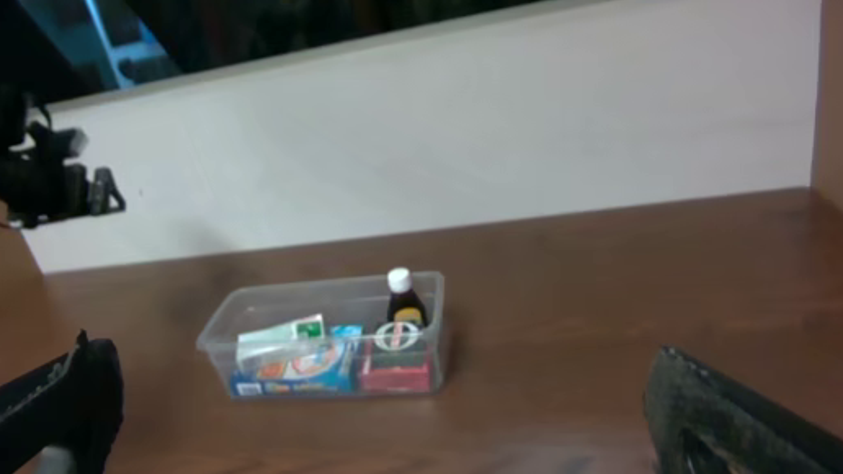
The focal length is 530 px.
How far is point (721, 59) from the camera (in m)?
0.84
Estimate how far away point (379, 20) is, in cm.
95.2
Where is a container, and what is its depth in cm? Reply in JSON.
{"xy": [348, 365], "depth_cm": 65.7}
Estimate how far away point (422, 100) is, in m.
0.95
